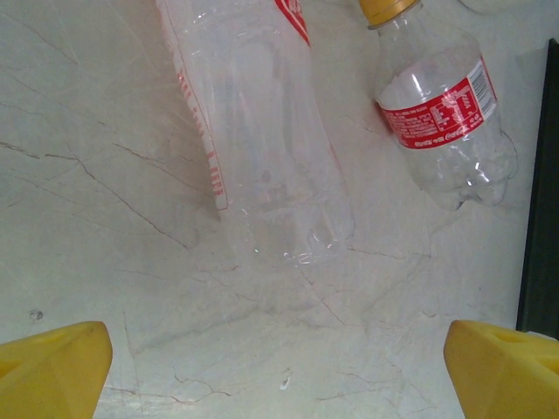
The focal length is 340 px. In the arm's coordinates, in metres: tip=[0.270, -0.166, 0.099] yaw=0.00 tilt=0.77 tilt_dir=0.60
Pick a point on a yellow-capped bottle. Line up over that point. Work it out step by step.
Yellow-capped bottle: at (441, 114)
Spot straight below the gripper: (167, 282)
Error right in the image ≈ 0.139 m
Error up in the image ≈ 0.083 m
Image right, in the arm's axes = (cos(yaw), sin(yaw)) = (cos(0.00), sin(0.00)) = (1.000, 0.000)
Image up, in the arm's axes = (-sin(yaw), cos(yaw)) = (0.000, 1.000)
Move = error right * image right + error up * image up = 0.139 * (1.000, 0.000) + 0.083 * (0.000, 1.000) = (0.139, 0.083) m
New position = tip + move = (0.270, -0.166) + (0.139, 0.083) = (0.409, -0.083) m
Length of the move = sqrt(0.139^2 + 0.083^2) = 0.162 m
Lined up before the move (within 0.02 m)? 0.162 >= 0.02, so no
